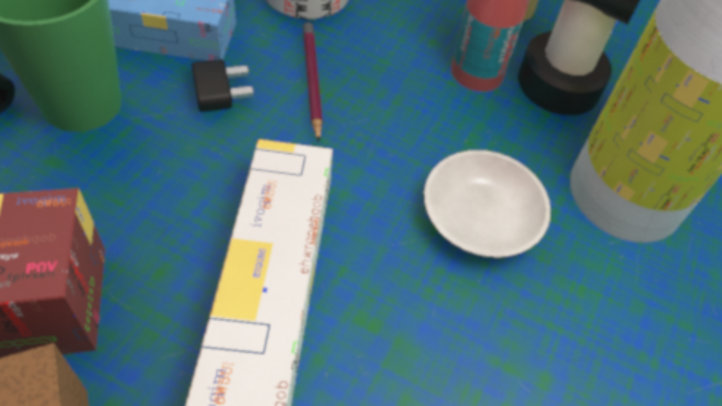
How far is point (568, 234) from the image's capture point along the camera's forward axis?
18.27 inches

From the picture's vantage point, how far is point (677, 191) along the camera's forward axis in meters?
0.413

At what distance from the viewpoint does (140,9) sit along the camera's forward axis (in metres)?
0.504

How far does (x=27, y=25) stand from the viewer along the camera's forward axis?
393 millimetres

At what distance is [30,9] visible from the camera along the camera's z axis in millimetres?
455

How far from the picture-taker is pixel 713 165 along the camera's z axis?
0.392 meters

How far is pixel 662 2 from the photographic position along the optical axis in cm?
35.9

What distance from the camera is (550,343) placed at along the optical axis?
16.40 inches

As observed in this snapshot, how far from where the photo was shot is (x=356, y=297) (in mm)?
426
